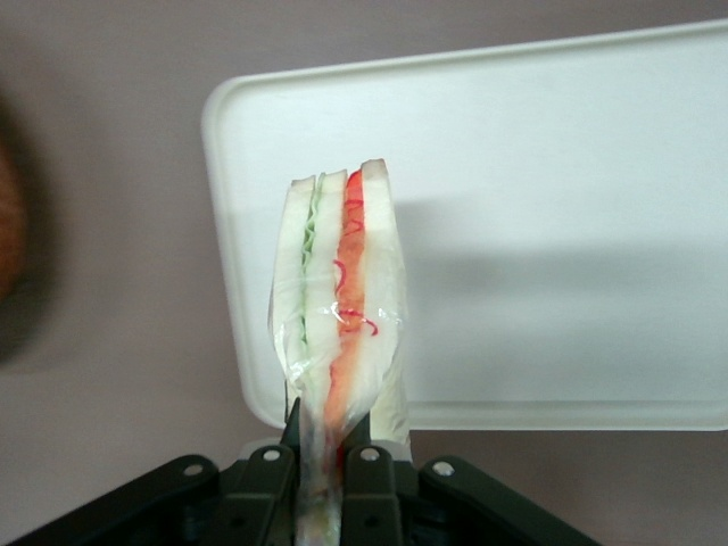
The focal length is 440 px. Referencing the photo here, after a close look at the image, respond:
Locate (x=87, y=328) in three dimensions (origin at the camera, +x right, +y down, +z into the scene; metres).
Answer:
(-0.238, 0.042, 0.372)

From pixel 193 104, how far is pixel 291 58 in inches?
3.11

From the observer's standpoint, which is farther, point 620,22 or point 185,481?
point 620,22

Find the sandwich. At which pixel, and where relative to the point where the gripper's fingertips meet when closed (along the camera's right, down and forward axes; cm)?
(338, 308), offset (0.2, -4.2, -0.7)

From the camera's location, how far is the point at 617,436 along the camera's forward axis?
1.086 feet

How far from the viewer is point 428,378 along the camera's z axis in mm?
338

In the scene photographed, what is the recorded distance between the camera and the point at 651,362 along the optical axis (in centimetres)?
31.3

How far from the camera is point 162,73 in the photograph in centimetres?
31.3

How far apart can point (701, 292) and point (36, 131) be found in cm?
49.6

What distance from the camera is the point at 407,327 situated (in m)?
0.331

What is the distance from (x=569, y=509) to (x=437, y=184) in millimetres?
278

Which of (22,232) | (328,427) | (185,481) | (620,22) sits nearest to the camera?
(185,481)

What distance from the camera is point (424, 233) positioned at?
313mm

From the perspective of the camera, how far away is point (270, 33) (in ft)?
0.976

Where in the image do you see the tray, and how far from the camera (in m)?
[545,171], 0.293 m

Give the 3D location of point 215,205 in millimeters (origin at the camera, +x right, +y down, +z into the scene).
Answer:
(-114, -55, 331)

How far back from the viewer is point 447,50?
28.5 cm

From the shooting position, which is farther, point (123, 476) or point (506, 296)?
point (123, 476)

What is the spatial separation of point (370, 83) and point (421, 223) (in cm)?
10.0
